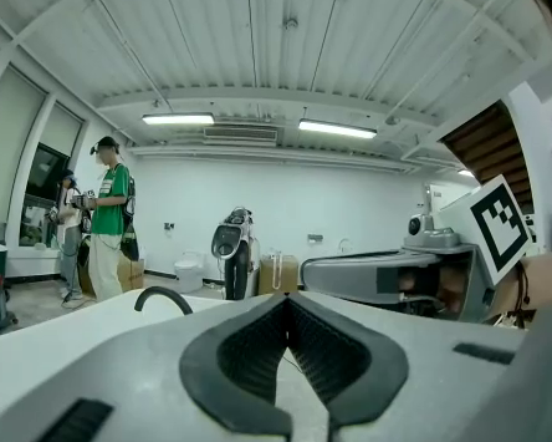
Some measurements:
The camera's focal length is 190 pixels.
Measured from the camera, the closer of the faucet @ 159,290 and the spot at 238,293 is the faucet @ 159,290.
Measured from the camera, the closer of the spot at 154,283 and the spot at 165,253 is the spot at 154,283.
Measured from the camera, the closer of the spot at 284,174 and the spot at 193,89 is the spot at 193,89.
Measured from the camera, the closer of the spot at 294,273 and the spot at 235,224 is the spot at 235,224.
